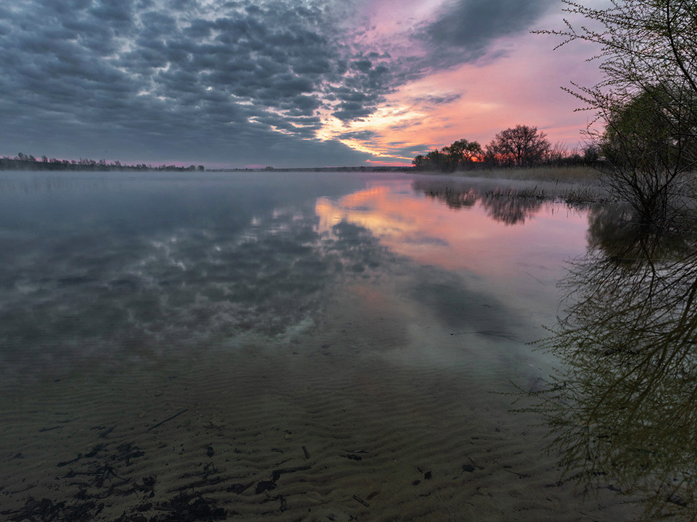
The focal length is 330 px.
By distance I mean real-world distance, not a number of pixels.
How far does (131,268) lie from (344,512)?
367 inches

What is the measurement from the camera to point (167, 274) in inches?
352

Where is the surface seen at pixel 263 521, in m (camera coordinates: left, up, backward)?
(0.72, -2.17, -2.69)

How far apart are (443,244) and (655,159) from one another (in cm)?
910

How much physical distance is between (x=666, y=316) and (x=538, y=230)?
12084 mm

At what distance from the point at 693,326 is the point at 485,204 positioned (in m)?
25.2

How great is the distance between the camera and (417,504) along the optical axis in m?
2.98

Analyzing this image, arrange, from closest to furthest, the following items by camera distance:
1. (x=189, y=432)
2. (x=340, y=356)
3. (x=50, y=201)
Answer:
(x=189, y=432)
(x=340, y=356)
(x=50, y=201)

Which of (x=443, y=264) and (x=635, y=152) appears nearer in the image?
(x=443, y=264)

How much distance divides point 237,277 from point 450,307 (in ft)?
17.8

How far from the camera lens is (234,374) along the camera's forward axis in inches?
184

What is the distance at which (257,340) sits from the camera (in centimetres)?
570

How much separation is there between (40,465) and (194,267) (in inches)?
281

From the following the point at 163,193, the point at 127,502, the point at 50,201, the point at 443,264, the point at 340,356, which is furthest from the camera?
the point at 163,193

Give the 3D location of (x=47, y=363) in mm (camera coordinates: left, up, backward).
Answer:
(4584, -1558, -4625)

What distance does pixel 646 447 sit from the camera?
3.70 meters

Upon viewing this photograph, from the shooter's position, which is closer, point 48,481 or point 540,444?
point 48,481

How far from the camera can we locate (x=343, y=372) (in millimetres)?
4937

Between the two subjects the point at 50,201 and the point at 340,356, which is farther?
the point at 50,201

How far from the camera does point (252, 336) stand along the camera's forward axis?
584 cm

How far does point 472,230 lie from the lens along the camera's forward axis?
17.7 meters

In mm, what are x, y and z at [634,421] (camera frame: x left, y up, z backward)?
(-3192, -1824, -4094)

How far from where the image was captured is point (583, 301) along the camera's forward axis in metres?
8.28
